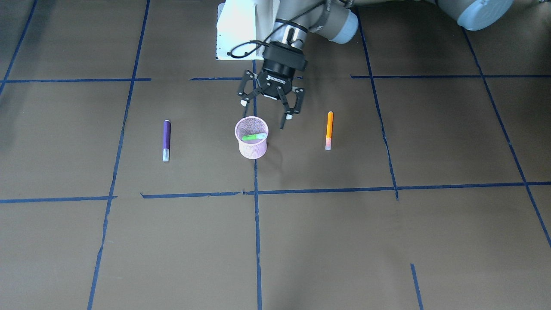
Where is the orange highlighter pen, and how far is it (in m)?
(329, 134), 0.914 m
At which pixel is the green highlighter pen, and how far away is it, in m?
(250, 137), 0.855 m
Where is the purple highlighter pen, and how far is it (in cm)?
(167, 123), 90.0 cm
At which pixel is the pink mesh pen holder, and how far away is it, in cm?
(252, 136), 84.7 cm
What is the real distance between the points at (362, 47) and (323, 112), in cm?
31.8
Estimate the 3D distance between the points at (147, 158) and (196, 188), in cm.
17.3
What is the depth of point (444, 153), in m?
0.91
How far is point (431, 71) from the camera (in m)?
1.05
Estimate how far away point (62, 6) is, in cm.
108.3
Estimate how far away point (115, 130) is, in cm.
89.3
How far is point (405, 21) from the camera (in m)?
1.14
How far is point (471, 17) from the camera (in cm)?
72.4
